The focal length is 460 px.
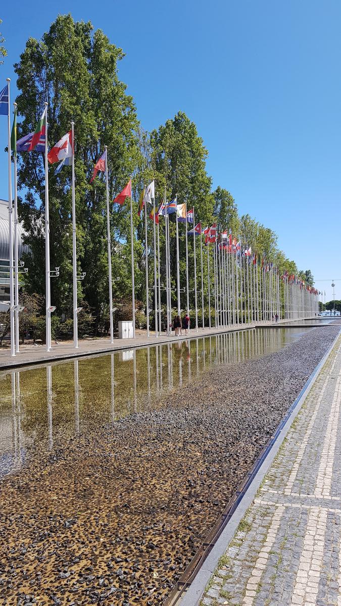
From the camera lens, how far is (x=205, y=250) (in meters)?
48.3

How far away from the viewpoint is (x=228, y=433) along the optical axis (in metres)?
6.51

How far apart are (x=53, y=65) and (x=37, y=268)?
14.1 metres

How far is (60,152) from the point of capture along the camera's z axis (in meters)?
21.0

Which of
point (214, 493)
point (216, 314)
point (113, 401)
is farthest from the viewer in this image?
point (216, 314)

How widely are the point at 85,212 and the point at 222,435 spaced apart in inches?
1142

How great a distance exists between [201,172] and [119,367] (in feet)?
128

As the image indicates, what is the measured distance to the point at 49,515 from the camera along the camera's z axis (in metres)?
4.03

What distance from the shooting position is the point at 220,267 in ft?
148

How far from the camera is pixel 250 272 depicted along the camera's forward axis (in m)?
68.6

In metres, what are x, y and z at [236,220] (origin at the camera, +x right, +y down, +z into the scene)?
(9.46, -11.83, 66.50)

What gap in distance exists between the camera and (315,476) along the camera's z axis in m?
4.62

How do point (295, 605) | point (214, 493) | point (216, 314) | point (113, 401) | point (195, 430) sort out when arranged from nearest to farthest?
point (295, 605) < point (214, 493) < point (195, 430) < point (113, 401) < point (216, 314)

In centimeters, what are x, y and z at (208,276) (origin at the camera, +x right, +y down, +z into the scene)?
(374, -253, 4491)

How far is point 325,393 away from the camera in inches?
356

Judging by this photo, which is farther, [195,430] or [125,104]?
[125,104]

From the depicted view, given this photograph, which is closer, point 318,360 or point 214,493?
point 214,493

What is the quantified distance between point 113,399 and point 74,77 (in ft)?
96.6

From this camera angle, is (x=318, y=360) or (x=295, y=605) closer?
(x=295, y=605)

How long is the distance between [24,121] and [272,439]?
3141 cm

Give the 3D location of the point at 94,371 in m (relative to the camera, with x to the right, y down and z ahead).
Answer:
(-2.38, 2.14, 14.41)

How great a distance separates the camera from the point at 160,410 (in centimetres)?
817

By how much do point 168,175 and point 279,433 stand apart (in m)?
45.3
